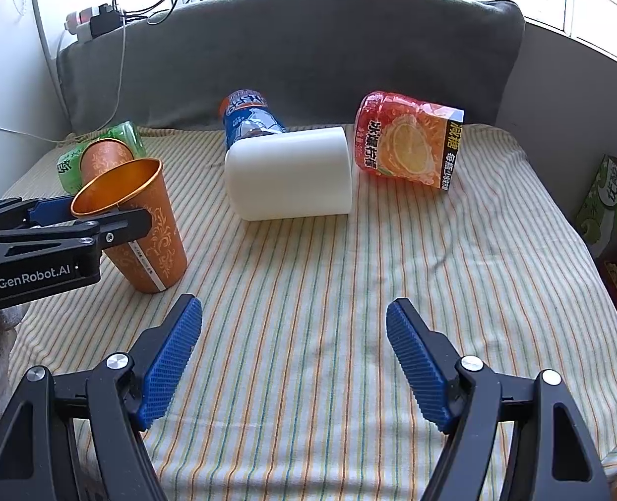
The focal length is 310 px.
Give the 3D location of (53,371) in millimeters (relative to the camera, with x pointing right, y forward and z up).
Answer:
(-188, 157, -98)

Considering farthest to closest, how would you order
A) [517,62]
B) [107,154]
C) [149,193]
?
[517,62] → [107,154] → [149,193]

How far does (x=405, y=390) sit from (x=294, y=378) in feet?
0.214

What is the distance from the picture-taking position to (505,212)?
0.828 ft

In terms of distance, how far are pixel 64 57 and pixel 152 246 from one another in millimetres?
574

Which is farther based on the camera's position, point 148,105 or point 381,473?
point 148,105

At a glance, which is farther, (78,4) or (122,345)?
(78,4)

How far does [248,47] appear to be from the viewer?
14.41 inches

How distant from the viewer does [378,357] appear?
17.5 centimetres

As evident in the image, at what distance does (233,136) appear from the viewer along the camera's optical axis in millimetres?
277

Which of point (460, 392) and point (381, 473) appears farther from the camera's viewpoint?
point (381, 473)

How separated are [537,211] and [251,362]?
0.297 meters

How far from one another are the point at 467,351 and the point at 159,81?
543mm

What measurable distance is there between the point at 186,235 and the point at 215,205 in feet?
0.149

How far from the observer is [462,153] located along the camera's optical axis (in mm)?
319

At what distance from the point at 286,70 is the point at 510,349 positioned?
0.430 m

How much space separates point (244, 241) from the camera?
25.3cm

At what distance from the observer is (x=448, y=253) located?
227 millimetres

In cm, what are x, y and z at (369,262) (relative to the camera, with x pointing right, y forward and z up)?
(4.6, 22.6, -1.0)

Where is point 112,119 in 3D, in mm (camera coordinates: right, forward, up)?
(-377, 461, 246)

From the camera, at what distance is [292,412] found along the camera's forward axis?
0.155 m

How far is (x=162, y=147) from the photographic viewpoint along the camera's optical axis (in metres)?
0.388

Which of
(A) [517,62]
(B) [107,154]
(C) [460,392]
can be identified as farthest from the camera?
(A) [517,62]
